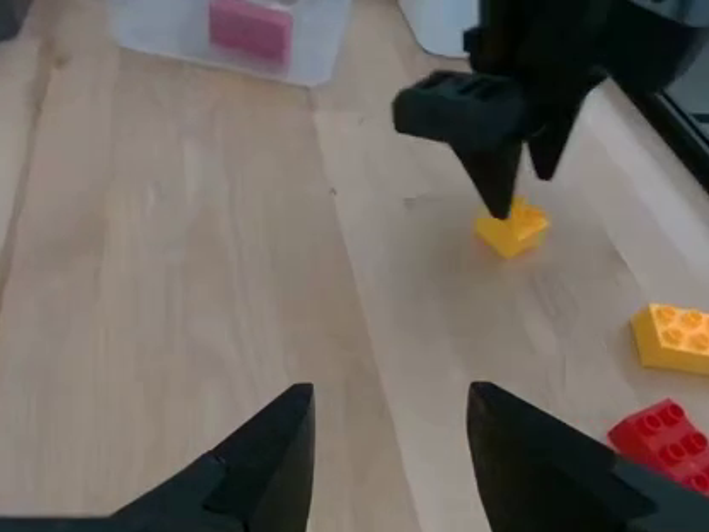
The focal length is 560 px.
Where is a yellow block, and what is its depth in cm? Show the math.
Location: (706, 343)
Edge pixels: (694, 372), (704, 313)
Size in pixels = √((704 − 694)² + (372 − 313)²) = 60 px
True size ≈ 3.3 cm
Distance from the camera = focal length × true size ÷ size in pixels = 560 × 3.3 ÷ 60 = 30.8 cm
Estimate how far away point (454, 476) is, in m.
0.244
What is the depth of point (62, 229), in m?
0.294
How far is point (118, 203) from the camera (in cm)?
31.2
